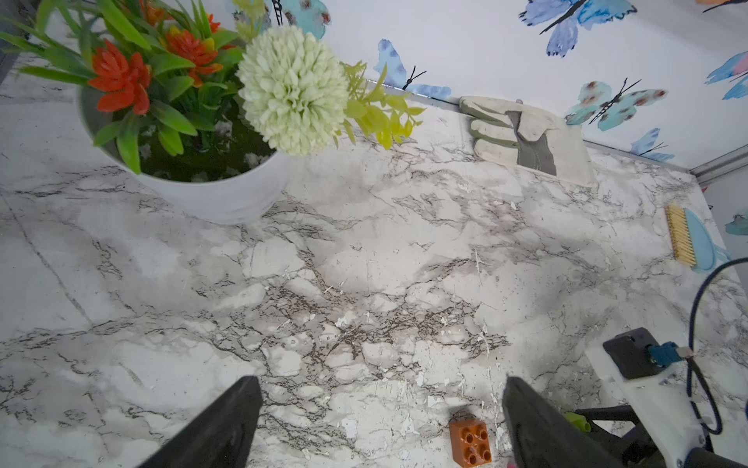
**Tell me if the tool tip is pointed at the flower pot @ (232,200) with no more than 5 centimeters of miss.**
No.

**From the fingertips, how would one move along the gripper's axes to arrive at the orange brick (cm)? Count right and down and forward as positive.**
+8.9, +18.6, +8.6

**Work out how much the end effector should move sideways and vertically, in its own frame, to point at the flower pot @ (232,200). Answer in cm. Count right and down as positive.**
-10.7, -2.4

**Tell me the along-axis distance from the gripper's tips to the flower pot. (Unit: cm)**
12.3

